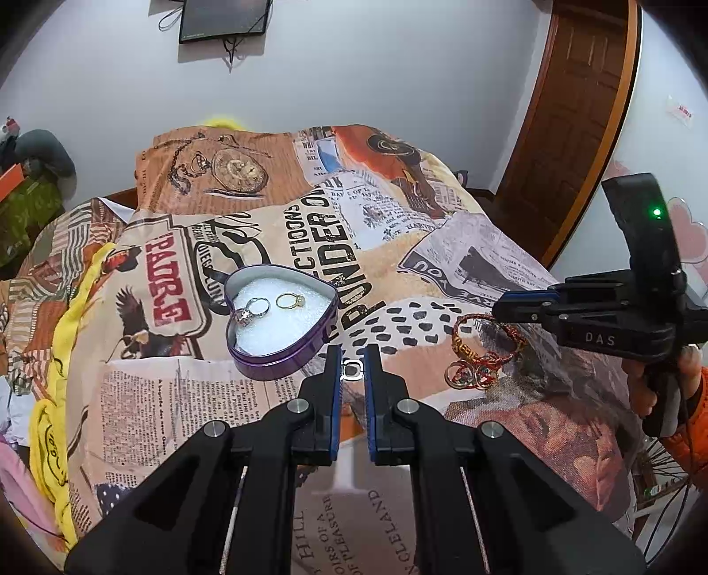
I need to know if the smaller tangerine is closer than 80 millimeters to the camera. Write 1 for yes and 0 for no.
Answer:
not in the image
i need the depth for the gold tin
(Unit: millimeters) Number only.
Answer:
can't see any gold tin
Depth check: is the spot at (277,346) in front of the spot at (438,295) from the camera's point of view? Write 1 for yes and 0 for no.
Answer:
1
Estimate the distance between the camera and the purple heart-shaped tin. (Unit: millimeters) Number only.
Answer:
187
